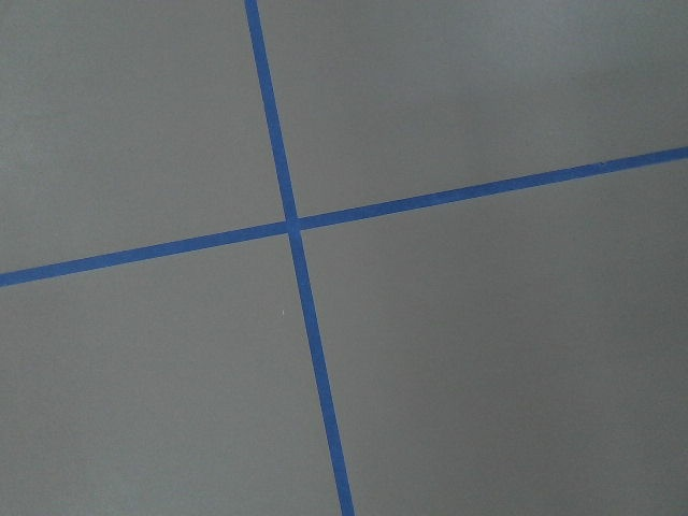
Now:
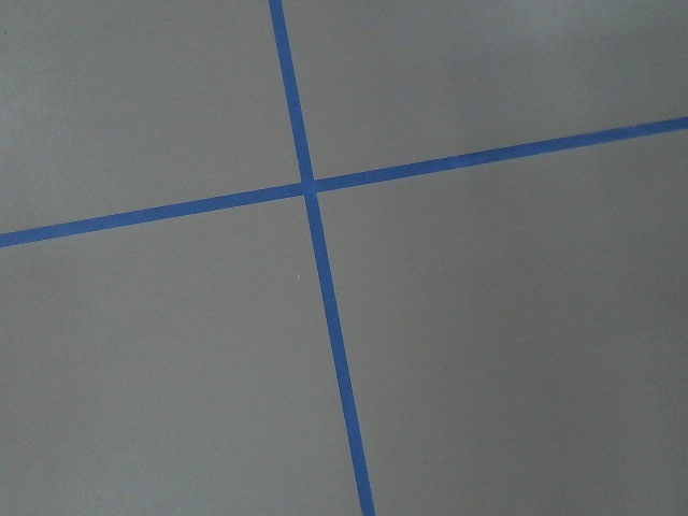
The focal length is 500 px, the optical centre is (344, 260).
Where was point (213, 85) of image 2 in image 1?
[199, 128]
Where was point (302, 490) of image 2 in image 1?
out of view
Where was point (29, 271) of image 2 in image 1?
[23, 310]
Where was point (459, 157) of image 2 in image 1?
[438, 194]
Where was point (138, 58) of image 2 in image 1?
[127, 103]
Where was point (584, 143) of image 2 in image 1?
[559, 179]
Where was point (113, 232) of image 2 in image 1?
[104, 272]
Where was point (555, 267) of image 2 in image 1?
[532, 299]
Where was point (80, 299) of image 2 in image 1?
[72, 336]
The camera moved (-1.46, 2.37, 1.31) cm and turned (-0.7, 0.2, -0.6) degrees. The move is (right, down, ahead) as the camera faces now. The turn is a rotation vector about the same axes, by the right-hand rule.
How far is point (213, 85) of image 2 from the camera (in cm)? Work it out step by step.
In image 1: (199, 128)
Lens distortion: small
Corrected for the turn = (199, 128) rotated by (0.7, -0.2, 0.6) degrees = (198, 120)
Shift in y = 120 - 85 = 35 px
Pixels from centre = 120 - 260 = -140 px
Depth = (focal length × move down - pixels from centre × move ahead) / shift = (500 × 2.37 - (-140) × 1.31) / 35 = (1185 - (-183.4)) / 35 = 1368.4 / 35 = 39.1 cm
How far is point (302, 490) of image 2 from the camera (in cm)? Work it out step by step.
In image 1: out of view, so can't triangulate
Estimated depth ≈ 38.2 cm
